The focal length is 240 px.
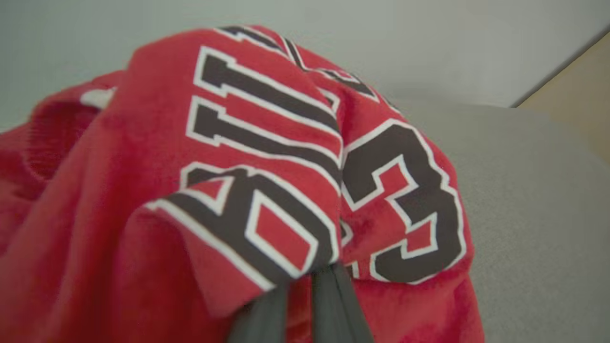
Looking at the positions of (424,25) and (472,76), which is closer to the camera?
(424,25)

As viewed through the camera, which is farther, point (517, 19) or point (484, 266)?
point (517, 19)

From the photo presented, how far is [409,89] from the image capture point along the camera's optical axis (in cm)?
56.3

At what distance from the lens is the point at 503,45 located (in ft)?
1.629

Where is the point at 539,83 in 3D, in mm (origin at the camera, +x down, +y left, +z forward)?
(-307, -685, 617)

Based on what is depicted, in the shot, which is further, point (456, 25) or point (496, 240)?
point (456, 25)

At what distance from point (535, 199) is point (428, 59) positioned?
416 millimetres

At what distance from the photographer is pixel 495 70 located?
55.4 cm

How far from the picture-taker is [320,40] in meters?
0.415

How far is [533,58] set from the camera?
1.774ft

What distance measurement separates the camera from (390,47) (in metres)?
0.456

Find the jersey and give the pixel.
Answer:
[285,166]

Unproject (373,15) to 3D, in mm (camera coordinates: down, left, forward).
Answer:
(-308, -130, 398)

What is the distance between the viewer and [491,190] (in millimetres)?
203

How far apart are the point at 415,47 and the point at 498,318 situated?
51.2cm

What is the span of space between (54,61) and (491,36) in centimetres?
81.5

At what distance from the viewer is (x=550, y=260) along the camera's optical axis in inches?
6.80

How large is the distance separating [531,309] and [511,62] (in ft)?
2.208
